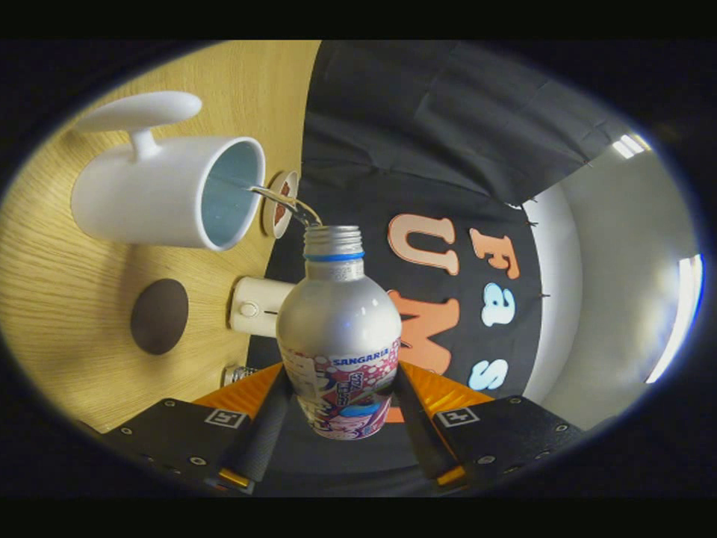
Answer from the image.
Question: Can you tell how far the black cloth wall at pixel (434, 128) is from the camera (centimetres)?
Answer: 76.5 cm, roughly.

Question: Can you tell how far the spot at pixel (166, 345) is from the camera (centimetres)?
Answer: 20.5 cm, roughly.

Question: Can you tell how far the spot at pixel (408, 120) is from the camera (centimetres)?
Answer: 74.6 cm, roughly.

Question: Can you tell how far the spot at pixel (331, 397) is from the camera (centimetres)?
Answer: 10.7 cm, roughly.

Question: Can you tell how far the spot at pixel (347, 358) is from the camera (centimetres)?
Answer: 9.9 cm, roughly.

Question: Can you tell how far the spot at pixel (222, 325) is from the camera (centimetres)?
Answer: 39.5 cm, roughly.

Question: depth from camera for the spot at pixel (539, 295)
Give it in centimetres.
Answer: The depth is 98.3 cm.

